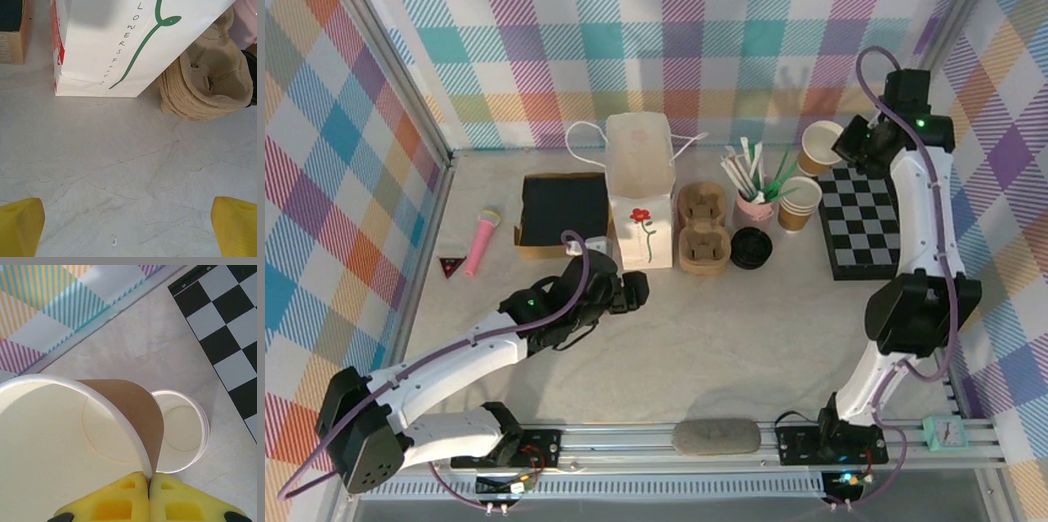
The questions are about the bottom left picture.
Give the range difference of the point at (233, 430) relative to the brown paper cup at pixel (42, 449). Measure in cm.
Approx. 18.3 cm
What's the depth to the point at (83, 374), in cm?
Approx. 46.4 cm
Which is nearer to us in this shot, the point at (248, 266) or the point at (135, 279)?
The point at (248, 266)
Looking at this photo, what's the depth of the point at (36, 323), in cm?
Approx. 44.7 cm
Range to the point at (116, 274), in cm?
Approx. 41.0 cm
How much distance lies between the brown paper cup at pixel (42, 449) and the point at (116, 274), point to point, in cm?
Approx. 35.3 cm
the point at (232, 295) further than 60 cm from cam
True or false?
False
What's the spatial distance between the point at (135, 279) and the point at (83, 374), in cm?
Approx. 19.6 cm
